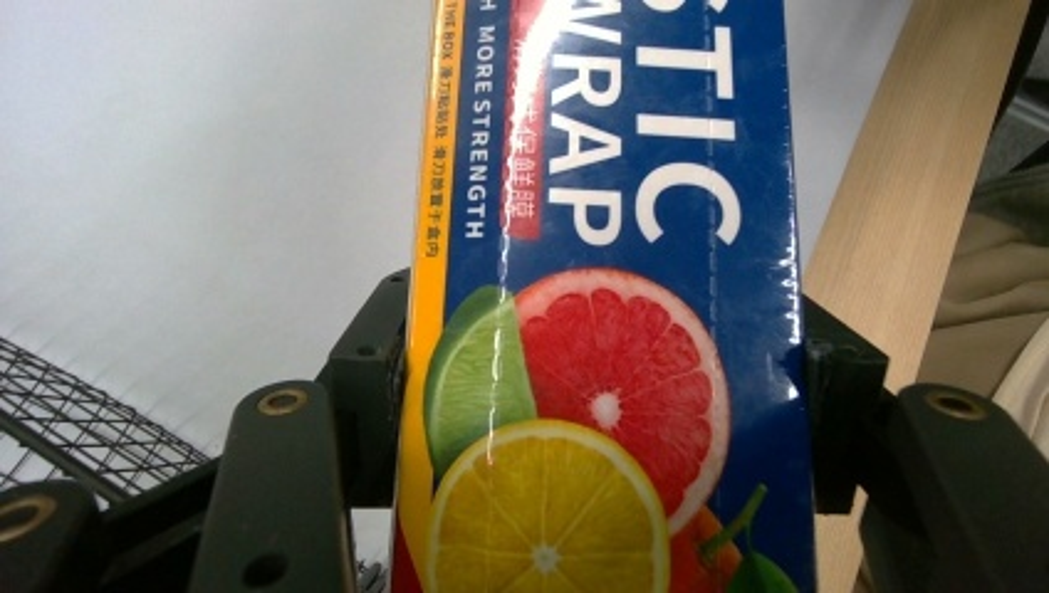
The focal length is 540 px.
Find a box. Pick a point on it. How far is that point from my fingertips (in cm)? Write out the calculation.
Where the fingertips would meet: pixel (572, 306), depth ≈ 11.2 cm
Box: pixel (602, 475), depth ≈ 7.3 cm
Forward = object depth - fingertip depth = 7.3 - 11.2 = -3.9 cm
Right of the fingertips ≈ 0.1 cm
Down from the fingertips ≈ 2.2 cm
Total distance = sqrt(forward^2 + right^2 + down^2) = sqrt((-3.9)^2 + 0.1^2 + 2.2^2) = 4.5 cm
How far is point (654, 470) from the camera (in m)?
0.073
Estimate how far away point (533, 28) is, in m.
0.087
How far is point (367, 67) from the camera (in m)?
0.256
